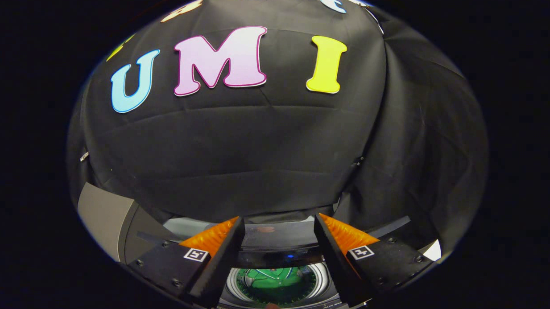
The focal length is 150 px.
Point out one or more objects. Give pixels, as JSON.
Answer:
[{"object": "dark curved band", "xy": [276, 258]}, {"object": "green garment", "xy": [276, 282]}, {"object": "washing machine", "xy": [276, 237]}]

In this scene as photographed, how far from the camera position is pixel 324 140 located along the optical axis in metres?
0.636

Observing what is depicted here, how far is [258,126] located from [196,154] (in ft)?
1.011

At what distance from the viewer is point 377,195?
0.631 meters

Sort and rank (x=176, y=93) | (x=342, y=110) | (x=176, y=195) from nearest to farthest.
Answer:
1. (x=176, y=93)
2. (x=342, y=110)
3. (x=176, y=195)

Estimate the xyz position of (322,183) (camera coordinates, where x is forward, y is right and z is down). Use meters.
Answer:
(0.784, 0.271, 0.187)

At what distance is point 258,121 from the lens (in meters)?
0.552

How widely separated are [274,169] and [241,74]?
488 millimetres

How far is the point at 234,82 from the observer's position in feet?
1.488

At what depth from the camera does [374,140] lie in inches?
24.93

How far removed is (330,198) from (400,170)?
1.658ft

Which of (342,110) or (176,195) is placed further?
(176,195)

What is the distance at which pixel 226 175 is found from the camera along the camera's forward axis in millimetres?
660

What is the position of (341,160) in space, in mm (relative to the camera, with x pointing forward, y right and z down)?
(715, 347, 35)

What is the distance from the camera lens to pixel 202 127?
52.6 cm

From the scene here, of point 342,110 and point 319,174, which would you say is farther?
point 319,174

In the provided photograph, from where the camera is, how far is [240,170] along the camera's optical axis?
65.9 cm

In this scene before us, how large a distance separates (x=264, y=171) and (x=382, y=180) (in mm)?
618
